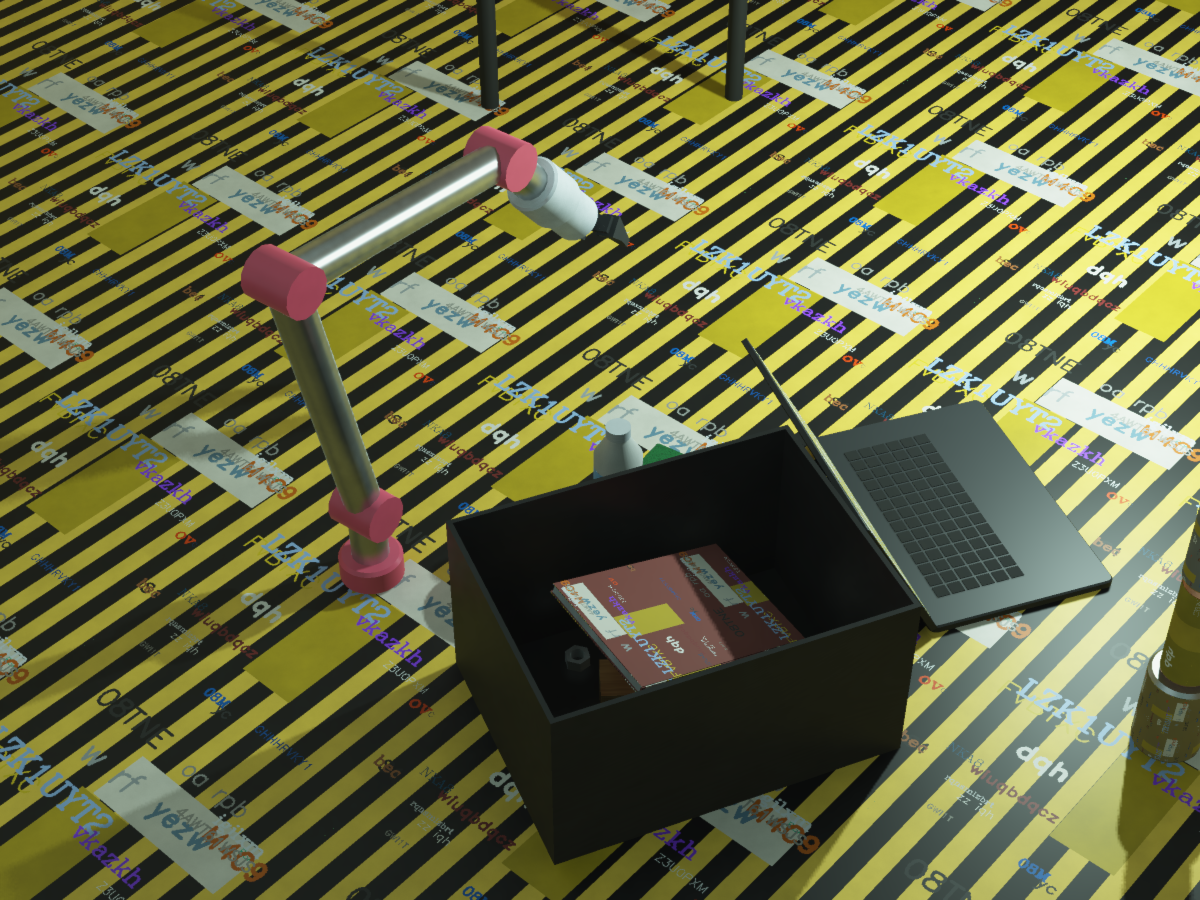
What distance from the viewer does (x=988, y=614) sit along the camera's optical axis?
2.29m

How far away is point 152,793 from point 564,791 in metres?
0.46

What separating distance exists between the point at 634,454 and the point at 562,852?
51.4 centimetres

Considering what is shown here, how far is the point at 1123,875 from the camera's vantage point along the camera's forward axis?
203.2 centimetres

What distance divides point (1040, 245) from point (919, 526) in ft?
2.07

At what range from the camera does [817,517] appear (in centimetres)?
219.1

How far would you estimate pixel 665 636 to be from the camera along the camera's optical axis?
2.09m

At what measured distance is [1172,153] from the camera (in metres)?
3.01

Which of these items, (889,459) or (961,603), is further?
(889,459)

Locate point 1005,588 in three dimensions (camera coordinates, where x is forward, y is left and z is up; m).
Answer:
(2.317, -0.469, -0.160)

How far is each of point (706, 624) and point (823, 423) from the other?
1.671ft

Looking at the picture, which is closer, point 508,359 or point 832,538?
point 832,538

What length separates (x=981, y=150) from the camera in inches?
118.82

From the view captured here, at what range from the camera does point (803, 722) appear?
2056 millimetres

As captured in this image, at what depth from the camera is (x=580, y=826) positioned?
2018 millimetres

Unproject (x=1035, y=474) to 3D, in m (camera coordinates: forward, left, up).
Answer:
(2.464, -0.535, -0.030)

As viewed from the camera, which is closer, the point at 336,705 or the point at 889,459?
the point at 336,705
